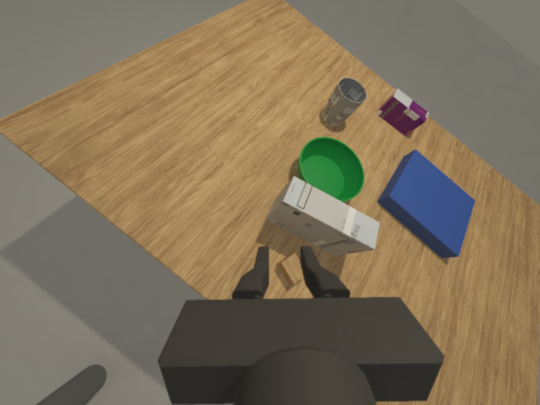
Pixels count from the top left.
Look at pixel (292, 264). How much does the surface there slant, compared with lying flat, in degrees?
0 deg
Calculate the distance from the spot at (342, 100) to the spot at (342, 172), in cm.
15.3 centimetres
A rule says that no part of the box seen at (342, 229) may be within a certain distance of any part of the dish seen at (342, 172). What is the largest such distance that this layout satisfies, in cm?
2.7 centimetres
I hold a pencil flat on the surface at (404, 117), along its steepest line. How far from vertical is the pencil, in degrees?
0 deg
